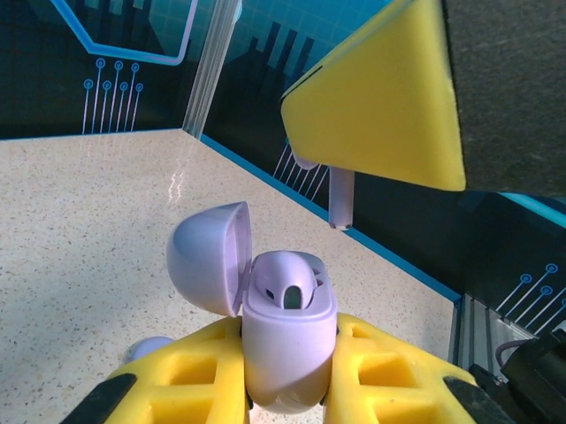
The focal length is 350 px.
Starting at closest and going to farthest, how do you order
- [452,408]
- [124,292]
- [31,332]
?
[452,408]
[31,332]
[124,292]

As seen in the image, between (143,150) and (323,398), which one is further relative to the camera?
(143,150)

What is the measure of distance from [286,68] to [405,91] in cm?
74.0

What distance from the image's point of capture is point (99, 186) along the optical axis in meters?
0.513

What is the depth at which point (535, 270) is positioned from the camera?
0.609 m

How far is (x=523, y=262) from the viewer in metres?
0.616

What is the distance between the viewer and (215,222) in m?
0.071

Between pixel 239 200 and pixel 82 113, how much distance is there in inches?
13.04

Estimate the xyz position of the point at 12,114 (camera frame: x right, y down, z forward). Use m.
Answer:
(-0.426, -0.153, 0.537)

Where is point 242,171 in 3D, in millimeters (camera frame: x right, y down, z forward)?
(-88, -87, 758)

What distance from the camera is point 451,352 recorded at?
0.503m

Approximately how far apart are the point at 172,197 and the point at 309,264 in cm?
51.9

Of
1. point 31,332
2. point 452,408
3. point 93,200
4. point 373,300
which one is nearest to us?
point 452,408

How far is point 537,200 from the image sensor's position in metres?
0.583

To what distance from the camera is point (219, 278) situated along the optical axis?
6.5 centimetres

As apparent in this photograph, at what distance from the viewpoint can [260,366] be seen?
65 mm

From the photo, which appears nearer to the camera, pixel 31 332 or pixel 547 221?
pixel 31 332

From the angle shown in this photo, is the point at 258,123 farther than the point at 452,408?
Yes

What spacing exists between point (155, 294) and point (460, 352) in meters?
0.443

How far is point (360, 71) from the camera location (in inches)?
2.56

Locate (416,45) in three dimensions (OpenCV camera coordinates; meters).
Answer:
(0.023, -0.028, 0.057)

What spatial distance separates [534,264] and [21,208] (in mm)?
797

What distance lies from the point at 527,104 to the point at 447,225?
66.5 centimetres
